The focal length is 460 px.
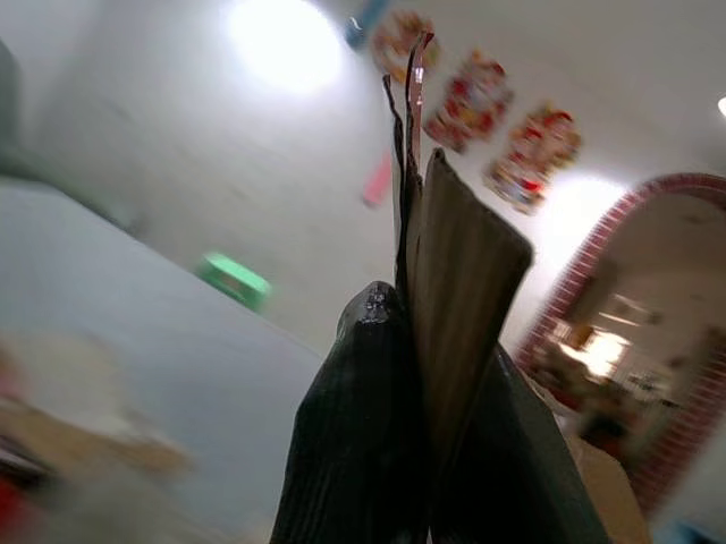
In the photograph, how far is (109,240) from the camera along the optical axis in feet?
2.715

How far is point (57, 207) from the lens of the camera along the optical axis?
83.0 centimetres
